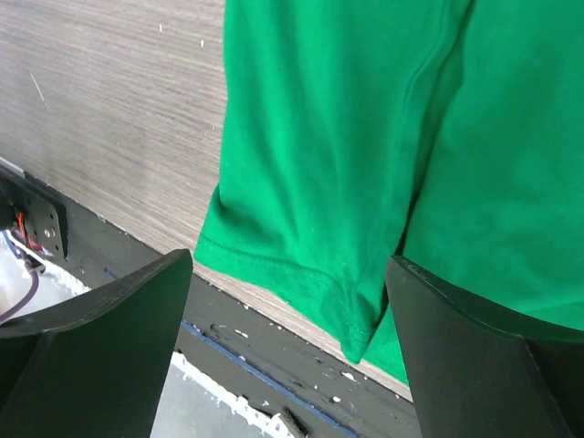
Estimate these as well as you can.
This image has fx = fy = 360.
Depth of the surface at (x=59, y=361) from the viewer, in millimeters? around 66 millimetres
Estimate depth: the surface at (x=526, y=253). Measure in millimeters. around 151 millimetres
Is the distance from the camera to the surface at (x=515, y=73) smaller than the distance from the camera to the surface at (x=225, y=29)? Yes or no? yes
